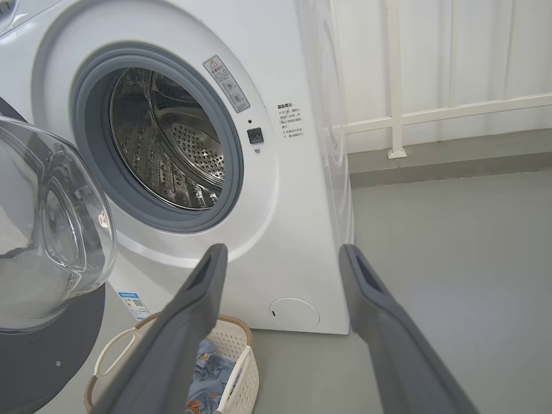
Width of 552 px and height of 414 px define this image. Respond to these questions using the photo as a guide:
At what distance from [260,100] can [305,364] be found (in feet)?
1.55

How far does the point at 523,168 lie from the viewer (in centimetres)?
93.0

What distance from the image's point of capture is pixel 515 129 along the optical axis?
103.6 centimetres

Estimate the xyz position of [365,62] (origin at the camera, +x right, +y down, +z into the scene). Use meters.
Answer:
(0.314, -0.505, 0.980)

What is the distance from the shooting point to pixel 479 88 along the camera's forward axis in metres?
0.94

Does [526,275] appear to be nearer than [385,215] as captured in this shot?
Yes

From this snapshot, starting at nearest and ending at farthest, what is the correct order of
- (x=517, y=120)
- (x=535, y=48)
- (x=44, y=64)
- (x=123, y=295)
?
(x=44, y=64) < (x=123, y=295) < (x=535, y=48) < (x=517, y=120)

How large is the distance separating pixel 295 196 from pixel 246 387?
31.6 cm

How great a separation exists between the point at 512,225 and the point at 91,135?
38.55 inches

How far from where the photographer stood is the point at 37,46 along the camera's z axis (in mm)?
405

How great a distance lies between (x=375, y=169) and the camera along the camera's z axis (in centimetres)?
104.0

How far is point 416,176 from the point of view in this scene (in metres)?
1.04

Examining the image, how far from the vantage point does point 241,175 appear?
45.0 cm

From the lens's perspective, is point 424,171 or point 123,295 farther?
point 424,171

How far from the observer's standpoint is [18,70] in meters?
0.43

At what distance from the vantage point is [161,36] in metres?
0.36

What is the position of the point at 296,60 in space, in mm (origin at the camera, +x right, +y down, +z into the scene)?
(24, -175, 332)

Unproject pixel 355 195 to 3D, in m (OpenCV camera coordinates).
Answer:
(0.298, -0.044, 1.059)

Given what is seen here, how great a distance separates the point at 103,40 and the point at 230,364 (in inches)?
22.99

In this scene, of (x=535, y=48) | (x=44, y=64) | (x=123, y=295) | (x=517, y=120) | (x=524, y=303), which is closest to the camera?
(x=44, y=64)

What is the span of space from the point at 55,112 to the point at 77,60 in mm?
113

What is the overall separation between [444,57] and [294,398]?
3.536ft
